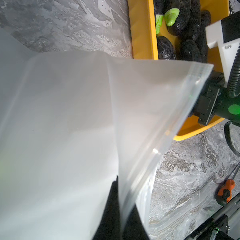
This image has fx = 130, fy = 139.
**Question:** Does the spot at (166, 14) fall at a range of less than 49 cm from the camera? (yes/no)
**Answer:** Yes.

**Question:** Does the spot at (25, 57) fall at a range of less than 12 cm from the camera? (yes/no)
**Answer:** No.

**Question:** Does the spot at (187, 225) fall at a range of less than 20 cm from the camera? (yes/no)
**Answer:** No.

